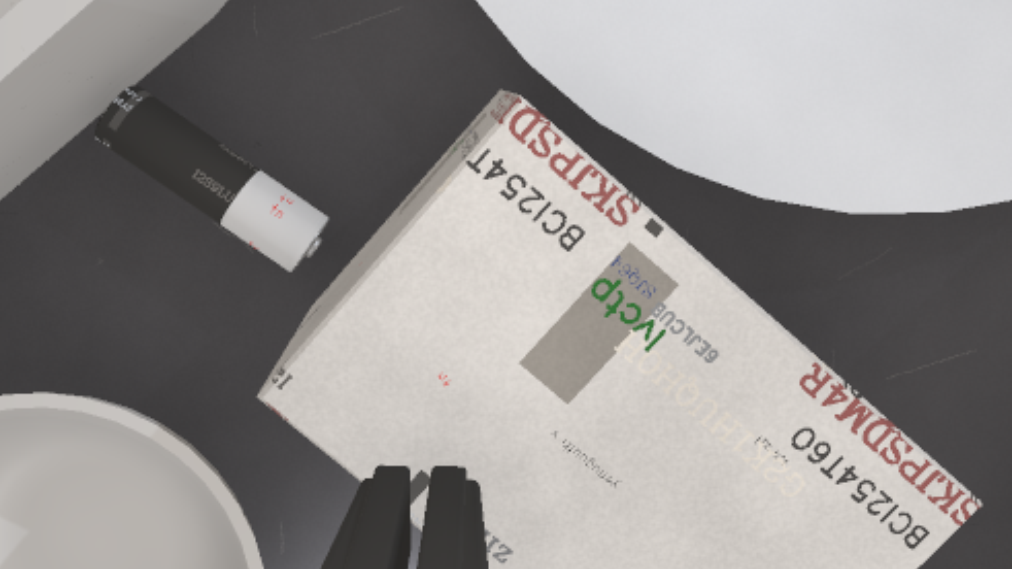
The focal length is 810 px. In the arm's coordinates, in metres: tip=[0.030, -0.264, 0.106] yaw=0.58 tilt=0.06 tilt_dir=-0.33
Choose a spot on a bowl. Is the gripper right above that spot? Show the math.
Bowl: at (48, 549)
Going straight down, the gripper lands at: (422, 489)
Gap right in the picture ≈ -0.089 m
Gap up in the picture ≈ -0.042 m
Picture right, in the arm's axes = (cos(yaw), sin(yaw)) = (cos(0.58), sin(0.58)) = (0.836, 0.548)
Picture up, in the arm's axes = (-sin(yaw), cos(yaw)) = (-0.548, 0.836)
Move = gap right × picture right + gap up × picture up = -0.089 × (0.836, 0.548) + (-0.042) × (-0.548, 0.836) = (-0.051, -0.084) m
Target = tip + move = (0.030, -0.264) + (-0.051, -0.084) = (-0.021, -0.348) m
Length of the move = √((-0.051)² + (-0.084)²) = 0.098 m
Lined up (within 0.02 m)? 0.098 ≥ 0.02, so no
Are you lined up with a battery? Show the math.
Battery: at (211, 178)
Going straight down, the gripper lands at: (422, 489)
Gap right in the picture ≈ -0.044 m
Gap up in the picture ≈ 0.046 m
Picture right, in the arm's axes = (cos(yaw), sin(yaw)) = (cos(0.58), sin(0.58)) = (0.836, 0.548)
Picture up, in the arm's axes = (-sin(yaw), cos(yaw)) = (-0.548, 0.836)
Move = gap right × picture right + gap up × picture up = -0.044 × (0.836, 0.548) + 0.046 × (-0.548, 0.836) = (-0.062, 0.014) m
Target = tip + move = (0.030, -0.264) + (-0.062, 0.014) = (-0.032, -0.250) m
Length of the move = √((-0.062)² + 0.014²) = 0.064 m
Lined up (within 0.02 m)? 0.064 ≥ 0.02, so no
